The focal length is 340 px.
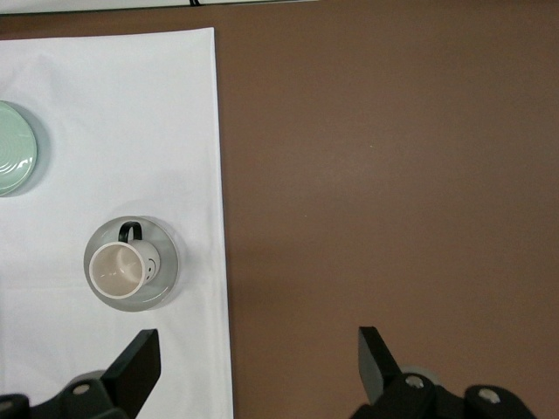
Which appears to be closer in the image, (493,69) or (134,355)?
(134,355)

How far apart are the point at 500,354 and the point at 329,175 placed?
467 mm

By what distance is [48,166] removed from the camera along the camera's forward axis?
64.9 centimetres

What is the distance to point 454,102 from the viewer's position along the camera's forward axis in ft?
2.017

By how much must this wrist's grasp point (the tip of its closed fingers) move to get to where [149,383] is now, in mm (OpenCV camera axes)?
(-43, 11, -26)

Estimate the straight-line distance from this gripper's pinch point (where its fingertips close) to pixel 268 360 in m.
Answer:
0.537

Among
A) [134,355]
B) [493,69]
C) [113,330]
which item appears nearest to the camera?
[134,355]

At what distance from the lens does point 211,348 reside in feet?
2.137

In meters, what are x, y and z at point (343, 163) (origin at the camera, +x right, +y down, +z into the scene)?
(0.115, -0.088, 0.627)

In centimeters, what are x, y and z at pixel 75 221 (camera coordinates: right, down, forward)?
(-40.1, 2.0, 65.2)

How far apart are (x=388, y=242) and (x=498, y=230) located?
20.4 cm

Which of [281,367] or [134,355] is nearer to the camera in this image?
[134,355]

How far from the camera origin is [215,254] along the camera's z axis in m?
0.643

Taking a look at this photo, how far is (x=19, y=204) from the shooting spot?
2.147ft

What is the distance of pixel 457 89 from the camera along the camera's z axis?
614 mm

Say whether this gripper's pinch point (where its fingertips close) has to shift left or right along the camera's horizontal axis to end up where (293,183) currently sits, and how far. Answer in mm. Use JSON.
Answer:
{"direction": "right", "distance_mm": 34}

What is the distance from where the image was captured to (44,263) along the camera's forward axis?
65.8 centimetres

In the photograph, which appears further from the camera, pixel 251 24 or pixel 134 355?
pixel 251 24

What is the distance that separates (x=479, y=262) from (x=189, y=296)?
0.549 metres

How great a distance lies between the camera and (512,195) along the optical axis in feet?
2.025

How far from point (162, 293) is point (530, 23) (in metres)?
0.840

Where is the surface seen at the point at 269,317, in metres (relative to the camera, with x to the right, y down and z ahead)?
(-0.023, 0.203, 0.645)

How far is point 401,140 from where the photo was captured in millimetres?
622

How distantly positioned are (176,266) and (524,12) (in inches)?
30.97

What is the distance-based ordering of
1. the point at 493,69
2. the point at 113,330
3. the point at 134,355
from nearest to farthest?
the point at 134,355 → the point at 493,69 → the point at 113,330

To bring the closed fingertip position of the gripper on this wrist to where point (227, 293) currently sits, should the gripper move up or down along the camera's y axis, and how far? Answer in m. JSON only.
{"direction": "down", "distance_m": 0.099}

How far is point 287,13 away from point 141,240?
1.642ft
